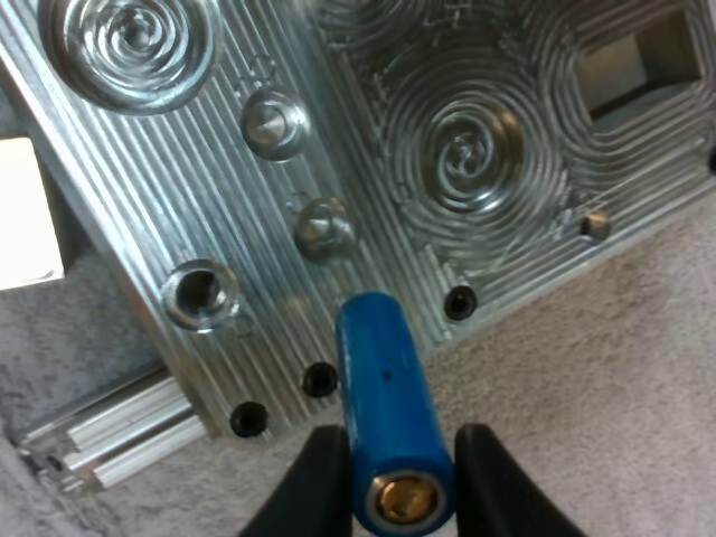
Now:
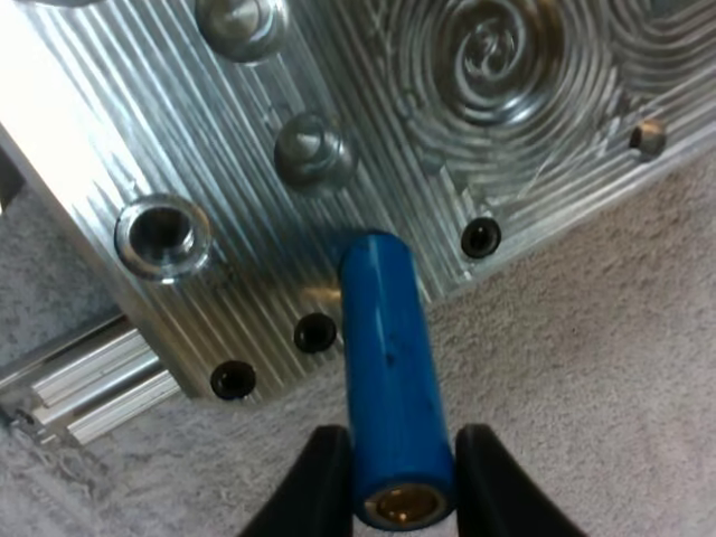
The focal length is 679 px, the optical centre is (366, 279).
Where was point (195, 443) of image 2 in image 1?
[201, 498]
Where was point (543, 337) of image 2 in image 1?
[519, 406]
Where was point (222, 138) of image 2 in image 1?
[254, 217]
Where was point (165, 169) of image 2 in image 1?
[208, 240]
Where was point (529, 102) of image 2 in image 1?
[498, 195]
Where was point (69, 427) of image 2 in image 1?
[96, 471]
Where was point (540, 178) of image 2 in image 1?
[508, 255]
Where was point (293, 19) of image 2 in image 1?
[314, 130]
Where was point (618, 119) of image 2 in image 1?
[569, 210]
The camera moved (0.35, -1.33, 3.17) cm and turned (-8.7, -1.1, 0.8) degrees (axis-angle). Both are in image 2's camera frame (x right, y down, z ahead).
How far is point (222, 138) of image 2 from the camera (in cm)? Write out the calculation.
Same point in image 1: (254, 217)
Lens distortion: small
Corrected for the turn = (254, 217) rotated by (8.7, 1.1, -0.8) degrees = (263, 113)
Disparity in x = 263 - 222 = 41 px
Pixels from centre = 263 - 366 = -103 px
Depth = (focal length * move right - pixels from centre * move ahead) / disparity = (679 * 0.35 - (-103) * 3.17) / 41 = (237.65 - (-326.51)) / 41 = 564.16 / 41 = 13.8 cm
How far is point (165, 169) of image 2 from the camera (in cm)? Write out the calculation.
Same point in image 1: (208, 240)
Lens distortion: small
Corrected for the turn = (208, 240) rotated by (8.7, 1.1, -0.8) degrees = (217, 137)
Disparity in x = 217 - 165 = 52 px
Pixels from centre = 217 - 366 = -149 px
Depth = (focal length * move right - pixels from centre * move ahead) / disparity = (679 * 0.35 - (-149) * 3.17) / 52 = (237.65 - (-472.33)) / 52 = 709.98 / 52 = 13.7 cm
